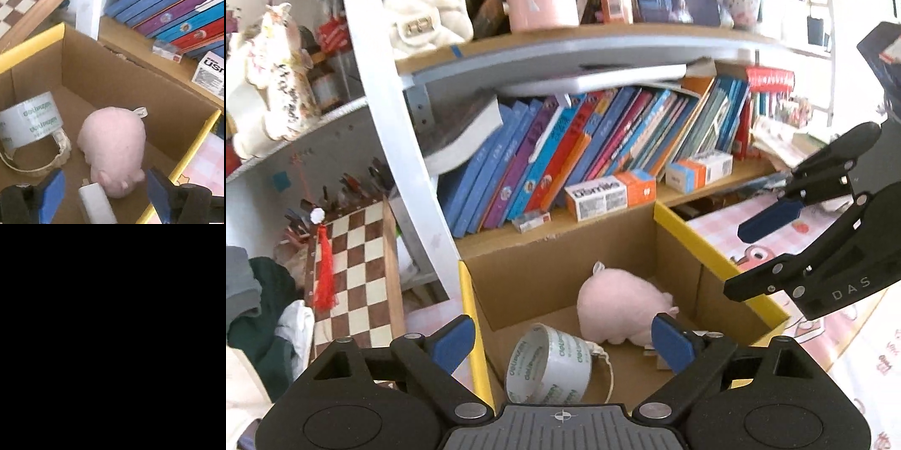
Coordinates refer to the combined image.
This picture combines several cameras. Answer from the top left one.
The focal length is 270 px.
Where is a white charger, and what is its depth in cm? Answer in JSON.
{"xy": [97, 206], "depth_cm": 26.3}
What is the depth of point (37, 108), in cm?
29.1
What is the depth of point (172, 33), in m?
0.454
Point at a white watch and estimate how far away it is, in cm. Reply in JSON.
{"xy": [41, 163], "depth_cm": 33.2}
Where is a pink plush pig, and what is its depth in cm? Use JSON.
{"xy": [113, 143], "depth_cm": 28.9}
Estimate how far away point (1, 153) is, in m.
0.335
